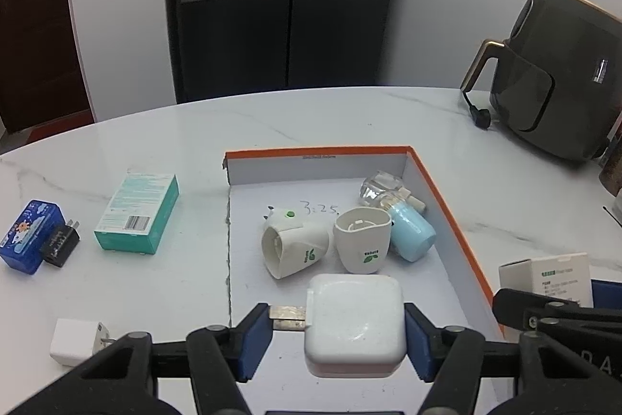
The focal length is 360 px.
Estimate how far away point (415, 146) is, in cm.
53.3
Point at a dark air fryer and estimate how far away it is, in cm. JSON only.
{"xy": [565, 68], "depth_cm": 45.7}
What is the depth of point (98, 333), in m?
0.25
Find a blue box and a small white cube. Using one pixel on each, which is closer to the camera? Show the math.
Blue box: at (51, 217), depth: about 32.4 cm
Small white cube: at (355, 314), depth: about 13.5 cm
Comparison: 13.5 < 32.4
Closer: small white cube
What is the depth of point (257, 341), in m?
0.12
